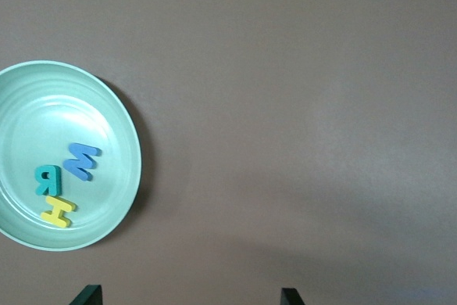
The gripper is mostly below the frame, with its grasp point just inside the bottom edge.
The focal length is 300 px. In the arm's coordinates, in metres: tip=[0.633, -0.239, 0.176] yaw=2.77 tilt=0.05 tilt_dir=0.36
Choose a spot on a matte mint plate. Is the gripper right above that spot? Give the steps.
Matte mint plate: pixel (5, 114)
Where the gripper would land: (207, 223)
Gap right in the image: about -0.218 m
Gap up in the image: about 0.125 m
Image right, in the arm's axes = (cos(yaw), sin(yaw)) = (cos(2.77), sin(2.77)) = (-0.932, 0.363)
Image up, in the arm's axes = (-sin(yaw), cos(yaw)) = (-0.363, -0.932)
Move = gap right * image right + gap up * image up = -0.218 * (-0.932, 0.363) + 0.125 * (-0.363, -0.932) = (0.158, -0.196) m
Goal = tip + move = (0.633, -0.239) + (0.158, -0.196) = (0.791, -0.435) m
Distance to move = sqrt(0.158^2 + (-0.196)^2) = 0.252 m
Lined up (within 0.02 m)? 0.252 >= 0.02, so no
